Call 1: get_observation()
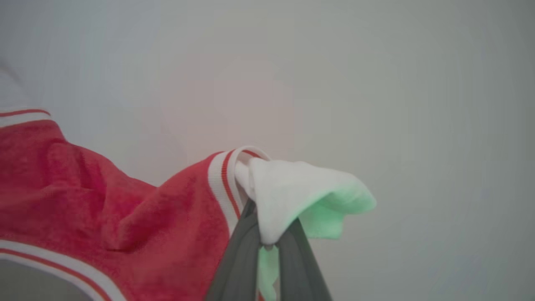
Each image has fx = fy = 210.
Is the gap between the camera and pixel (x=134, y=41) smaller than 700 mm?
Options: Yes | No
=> Yes
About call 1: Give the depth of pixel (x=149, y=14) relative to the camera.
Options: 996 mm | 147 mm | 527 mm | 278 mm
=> 278 mm
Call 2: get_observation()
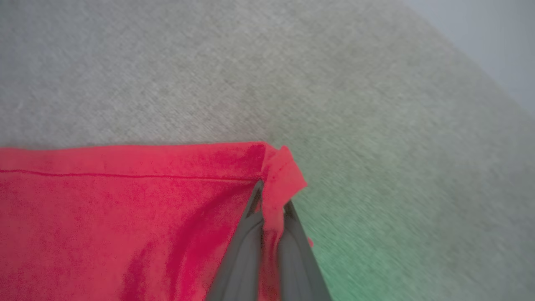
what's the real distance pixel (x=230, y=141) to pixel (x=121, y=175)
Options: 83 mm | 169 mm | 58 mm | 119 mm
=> 58 mm
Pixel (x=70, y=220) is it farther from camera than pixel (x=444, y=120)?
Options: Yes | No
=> No
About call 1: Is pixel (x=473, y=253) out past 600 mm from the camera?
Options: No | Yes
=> No
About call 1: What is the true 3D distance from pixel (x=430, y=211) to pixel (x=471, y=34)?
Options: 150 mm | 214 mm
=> 214 mm
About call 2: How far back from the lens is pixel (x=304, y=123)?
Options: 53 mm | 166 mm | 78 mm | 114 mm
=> 114 mm
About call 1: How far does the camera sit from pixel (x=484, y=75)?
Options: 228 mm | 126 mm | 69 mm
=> 228 mm
